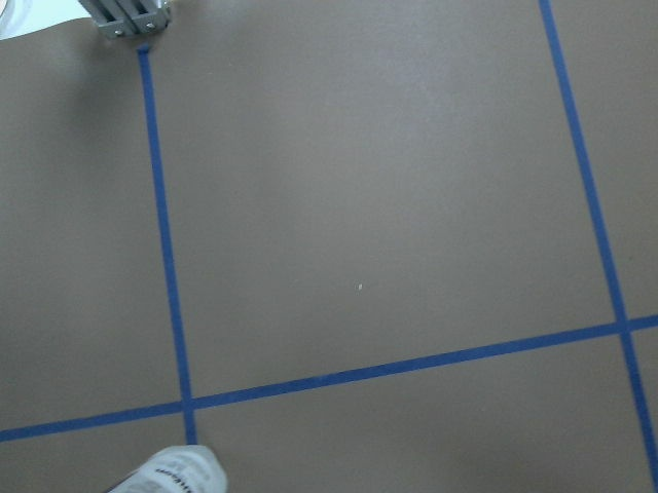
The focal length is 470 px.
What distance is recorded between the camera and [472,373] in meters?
0.42

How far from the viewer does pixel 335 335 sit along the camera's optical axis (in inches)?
17.07

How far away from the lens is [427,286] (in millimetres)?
433

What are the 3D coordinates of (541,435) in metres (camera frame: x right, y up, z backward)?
(0.183, -0.166, -0.409)

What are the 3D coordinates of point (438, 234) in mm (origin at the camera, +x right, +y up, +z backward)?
(101, 9, -439)

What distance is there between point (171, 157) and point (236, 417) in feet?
0.84

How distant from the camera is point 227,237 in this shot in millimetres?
453

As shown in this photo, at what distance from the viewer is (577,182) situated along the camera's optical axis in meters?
0.44

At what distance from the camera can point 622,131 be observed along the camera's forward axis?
439 millimetres

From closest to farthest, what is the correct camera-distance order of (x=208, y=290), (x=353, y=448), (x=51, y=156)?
(x=353, y=448) < (x=208, y=290) < (x=51, y=156)

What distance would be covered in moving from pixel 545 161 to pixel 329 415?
1.003 ft

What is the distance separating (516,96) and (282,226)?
255 mm

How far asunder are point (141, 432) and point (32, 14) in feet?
1.48

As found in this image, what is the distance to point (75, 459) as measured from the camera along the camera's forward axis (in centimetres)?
43.6

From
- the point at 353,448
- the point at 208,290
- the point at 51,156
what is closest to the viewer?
the point at 353,448

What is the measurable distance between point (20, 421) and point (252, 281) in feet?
0.84

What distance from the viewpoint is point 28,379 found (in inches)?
17.69

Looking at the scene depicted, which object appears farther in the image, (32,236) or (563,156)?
(32,236)

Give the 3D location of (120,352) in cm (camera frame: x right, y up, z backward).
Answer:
(-19.6, -10.2, -44.6)

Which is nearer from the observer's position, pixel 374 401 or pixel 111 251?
pixel 374 401

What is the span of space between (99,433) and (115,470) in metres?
0.04

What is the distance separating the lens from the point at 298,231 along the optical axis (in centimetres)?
44.9

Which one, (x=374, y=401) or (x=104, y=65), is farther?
(x=104, y=65)
